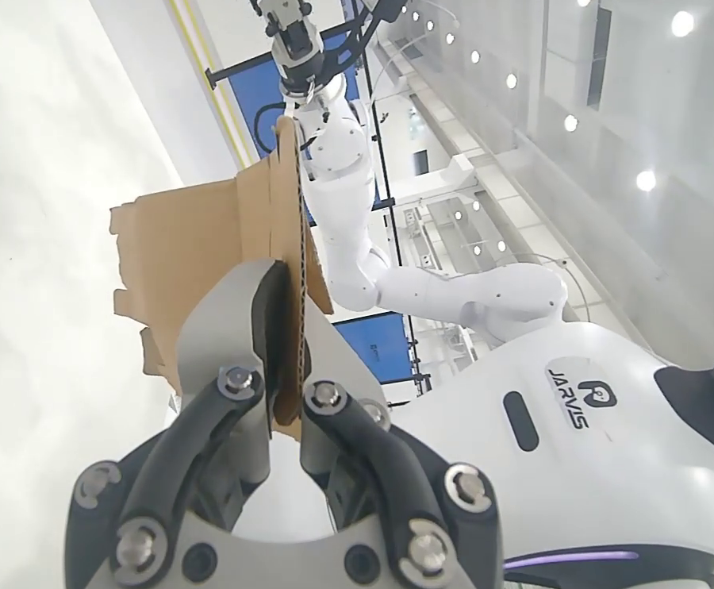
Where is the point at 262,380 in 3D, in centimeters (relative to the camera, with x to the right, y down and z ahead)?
(-2.2, 2.0, 8.7)

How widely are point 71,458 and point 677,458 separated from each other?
0.58 m

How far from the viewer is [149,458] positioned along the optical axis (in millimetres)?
66

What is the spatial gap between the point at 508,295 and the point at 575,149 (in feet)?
17.49

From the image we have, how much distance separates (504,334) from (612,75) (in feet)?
16.12

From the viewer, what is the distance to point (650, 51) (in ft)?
12.39

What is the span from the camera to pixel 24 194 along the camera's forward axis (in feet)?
1.04

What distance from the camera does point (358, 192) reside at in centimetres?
57.9

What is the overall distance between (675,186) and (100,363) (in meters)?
4.98

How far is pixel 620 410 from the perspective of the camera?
0.41 m

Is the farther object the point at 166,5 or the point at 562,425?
the point at 166,5

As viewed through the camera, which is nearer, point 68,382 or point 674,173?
point 68,382

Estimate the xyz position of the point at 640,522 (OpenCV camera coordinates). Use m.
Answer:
(0.254, 0.204, 0.366)

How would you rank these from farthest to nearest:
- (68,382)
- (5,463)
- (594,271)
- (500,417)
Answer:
1. (594,271)
2. (500,417)
3. (68,382)
4. (5,463)

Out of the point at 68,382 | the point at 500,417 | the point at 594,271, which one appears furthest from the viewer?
the point at 594,271

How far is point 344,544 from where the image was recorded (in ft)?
0.20

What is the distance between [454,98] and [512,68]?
142.0 cm

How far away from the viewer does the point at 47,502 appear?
0.28 metres

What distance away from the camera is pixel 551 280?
629 millimetres

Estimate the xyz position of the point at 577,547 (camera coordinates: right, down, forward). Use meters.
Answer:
(0.208, 0.238, 0.381)

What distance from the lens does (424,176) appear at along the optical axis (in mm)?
6655

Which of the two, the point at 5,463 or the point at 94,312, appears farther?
the point at 94,312

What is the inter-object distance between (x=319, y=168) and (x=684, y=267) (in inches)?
187.69
